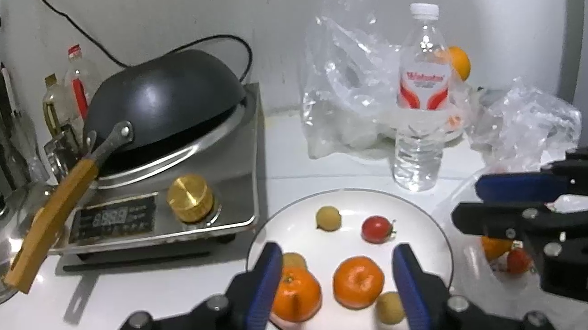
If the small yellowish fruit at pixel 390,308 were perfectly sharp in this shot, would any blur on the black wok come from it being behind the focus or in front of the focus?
Behind the focus.
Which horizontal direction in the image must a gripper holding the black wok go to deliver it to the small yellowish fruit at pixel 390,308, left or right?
Right.
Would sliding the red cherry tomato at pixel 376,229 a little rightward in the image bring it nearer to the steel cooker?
No.
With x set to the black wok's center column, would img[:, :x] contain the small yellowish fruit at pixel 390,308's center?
No.
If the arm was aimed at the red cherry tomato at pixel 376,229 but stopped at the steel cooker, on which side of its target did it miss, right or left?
Left.
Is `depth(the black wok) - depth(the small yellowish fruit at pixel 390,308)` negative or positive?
Positive.
